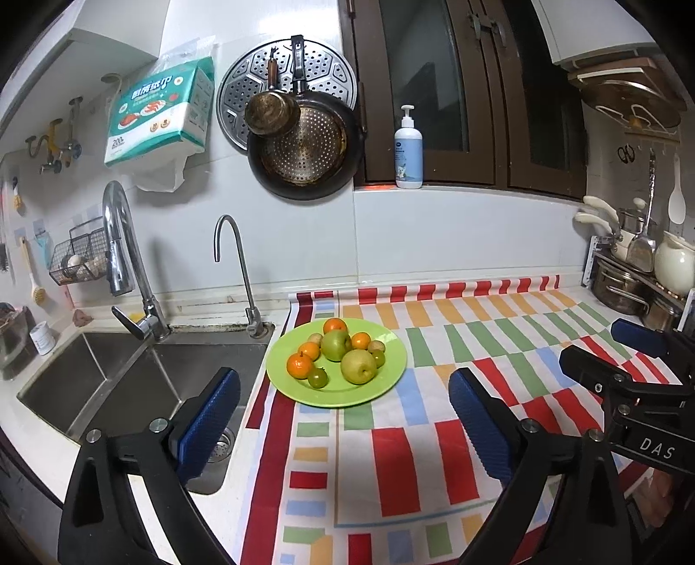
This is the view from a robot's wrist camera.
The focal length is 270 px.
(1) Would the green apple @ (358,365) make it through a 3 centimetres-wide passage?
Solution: no
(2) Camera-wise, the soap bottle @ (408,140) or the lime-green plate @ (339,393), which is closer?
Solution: Should be the lime-green plate.
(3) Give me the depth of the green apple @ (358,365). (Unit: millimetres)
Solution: About 349 millimetres from the camera.
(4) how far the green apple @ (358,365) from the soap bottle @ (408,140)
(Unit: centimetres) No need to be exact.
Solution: Estimated: 44 centimetres.
